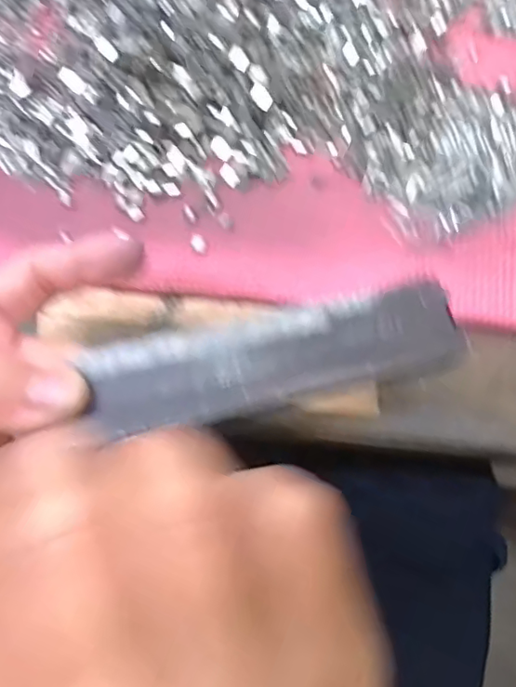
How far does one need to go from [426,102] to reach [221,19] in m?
0.12

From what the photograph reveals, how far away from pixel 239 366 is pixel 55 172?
182 mm

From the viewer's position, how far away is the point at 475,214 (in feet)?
0.97

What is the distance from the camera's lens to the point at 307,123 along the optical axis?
305 mm

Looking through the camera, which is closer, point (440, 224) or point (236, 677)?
point (236, 677)

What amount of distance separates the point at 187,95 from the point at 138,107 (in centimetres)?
2.7

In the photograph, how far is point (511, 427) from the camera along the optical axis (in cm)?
29.0

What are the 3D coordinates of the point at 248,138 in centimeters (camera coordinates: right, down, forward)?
(-0.5, -10.8, 30.5)

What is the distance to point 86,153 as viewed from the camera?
0.30 meters

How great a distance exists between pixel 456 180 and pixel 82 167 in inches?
7.69

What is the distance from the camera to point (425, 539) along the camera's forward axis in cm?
43.4

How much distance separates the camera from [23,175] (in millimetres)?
305

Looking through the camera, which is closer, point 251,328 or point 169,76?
point 251,328

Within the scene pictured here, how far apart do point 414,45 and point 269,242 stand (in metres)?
0.14

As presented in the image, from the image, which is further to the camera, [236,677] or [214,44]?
[214,44]

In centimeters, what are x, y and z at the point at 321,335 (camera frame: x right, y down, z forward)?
(2.1, -0.3, 19.4)

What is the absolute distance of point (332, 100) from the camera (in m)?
0.30

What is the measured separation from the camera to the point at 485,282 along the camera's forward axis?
0.958ft

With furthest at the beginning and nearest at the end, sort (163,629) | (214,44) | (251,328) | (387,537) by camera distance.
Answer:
(387,537)
(214,44)
(251,328)
(163,629)

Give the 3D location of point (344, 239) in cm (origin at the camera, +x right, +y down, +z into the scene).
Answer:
(4.5, -5.4, 29.9)

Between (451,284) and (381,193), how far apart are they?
0.06 metres

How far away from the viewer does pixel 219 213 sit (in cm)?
29.8

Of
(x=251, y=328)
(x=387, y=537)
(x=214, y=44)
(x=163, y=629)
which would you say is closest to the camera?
(x=163, y=629)
